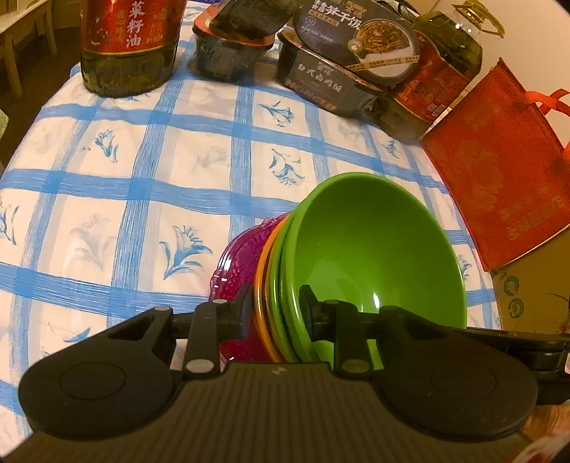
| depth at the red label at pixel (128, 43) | 0.24 m. |
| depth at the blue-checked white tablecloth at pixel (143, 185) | 0.26 m. |
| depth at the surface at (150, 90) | 0.32 m. |
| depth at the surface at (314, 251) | 0.19 m. |
